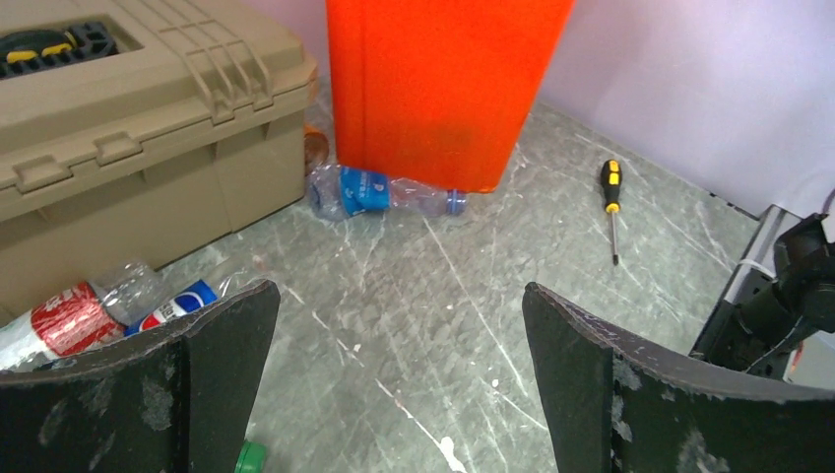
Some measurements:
<question>Which side of the green cap at (253,450) would you tap to send it away from the middle of the picture, left or right?</question>
<answer>right</answer>
<question>Taking min over x of the image's centre point and the tan toolbox at (152,153), which would be picked, the object or the centre?</question>
<answer>the object</answer>
<question>Which sideways direction, left or right, would bring the gripper nearer to the green cap at (253,450) as the camera sees it?</question>
<answer>left</answer>
<question>Would the tan toolbox at (152,153) mostly fit inside a crop of the image's left half?</question>
<answer>yes</answer>
<question>Taking x to grow rightward, would the offset dx = x_centre - x_object for the blue-labelled bottle at (241,268) be negative or positive?</question>
<answer>positive</answer>
<question>Would the centre of the photo get closer to the blue-labelled bottle at (241,268) if the blue-labelled bottle at (241,268) were nudged slightly rightward?</question>
<answer>yes</answer>
